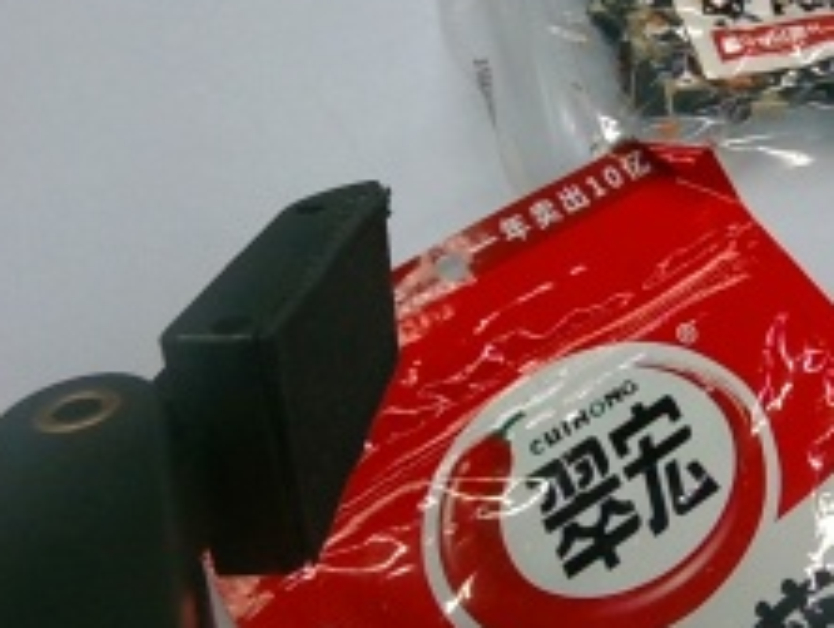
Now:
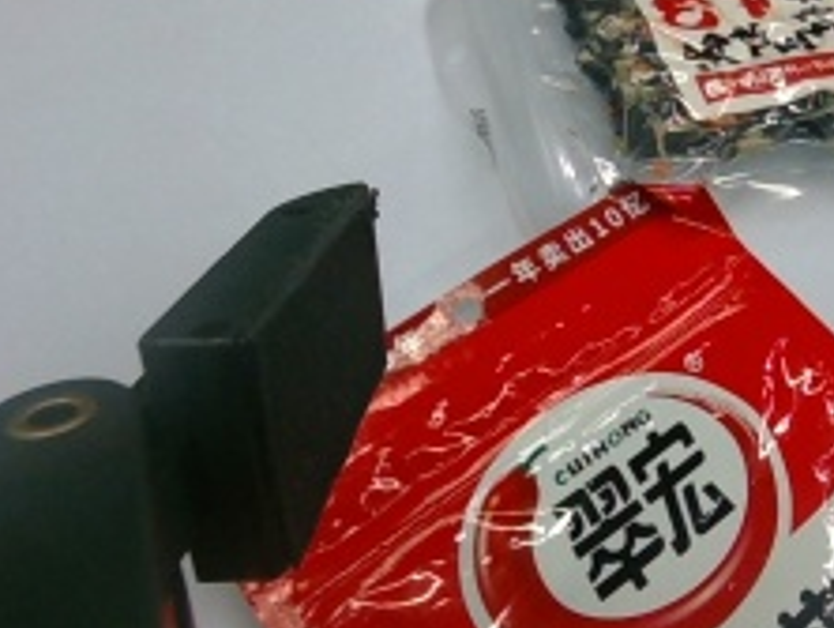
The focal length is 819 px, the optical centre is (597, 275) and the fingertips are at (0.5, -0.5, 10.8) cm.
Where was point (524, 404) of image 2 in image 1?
[503, 368]
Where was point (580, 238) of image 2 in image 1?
[575, 197]
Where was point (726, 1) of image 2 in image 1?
out of view
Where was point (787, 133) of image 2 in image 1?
[804, 96]
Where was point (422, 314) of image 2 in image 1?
[403, 268]
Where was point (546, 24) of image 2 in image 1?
out of view
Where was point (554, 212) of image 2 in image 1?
[550, 169]
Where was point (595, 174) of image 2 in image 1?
[597, 131]
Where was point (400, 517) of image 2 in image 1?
[365, 478]
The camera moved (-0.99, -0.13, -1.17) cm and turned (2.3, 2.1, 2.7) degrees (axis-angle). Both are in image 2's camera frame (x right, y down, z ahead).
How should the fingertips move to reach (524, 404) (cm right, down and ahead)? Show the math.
Match in image 1: (503, 368)
Lens distortion: small
Without the rotation = (503, 368) rotated by (-2.3, -2.1, -2.7) degrees = (477, 407)
Disparity in x = 477 - 524 = -47 px
Pixels from centre = 477 - 597 = -120 px
Depth = (focal length * move right - pixels from centre * move ahead) / disparity = (819 * (-0.99) - (-120) * (-1.17)) / (-47) = (-810.81 - 140.4) / (-47) = -951.21 / (-47) = 20.2 cm
Right of the camera = (x - centre x) * depth / focal length = (524 - 597) * 20.2 / 819 = -1.8 cm
Down from the camera = (y - centre y) * depth / focal length = (404 - 275) * 20.2 / 819 = 3.2 cm
From the fingertips = (right, down, depth) - fingertips = (-1.8, 3.2, 20.2) - (0.5, -0.5, 10.8) = (-2.3, 3.7, 9.4) cm
Between the fingers? no
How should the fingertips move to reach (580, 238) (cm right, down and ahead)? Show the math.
Match in image 1: (575, 197)
Lens distortion: small
Without the rotation = (575, 197) rotated by (-2.3, -2.1, -2.7) degrees = (542, 232)
Disparity in x = 542 - 580 = -38 px
Pixels from centre = 542 - 597 = -55 px
Depth = (focal length * move right - pixels from centre * move ahead) / disparity = (819 * (-0.99) - (-55) * (-1.17)) / (-38) = (-810.81 - 64.35) / (-38) = -875.16 / (-38) = 23.0 cm
Right of the camera = (x - centre x) * depth / focal length = (580 - 597) * 23.0 / 819 = -0.5 cm
Down from the camera = (y - centre y) * depth / focal length = (238 - 275) * 23.0 / 819 = -1.0 cm
From the fingertips = (right, down, depth) - fingertips = (-0.5, -1.0, 23.0) - (0.5, -0.5, 10.8) = (-1.0, -0.5, 12.2) cm
Between the fingers? no
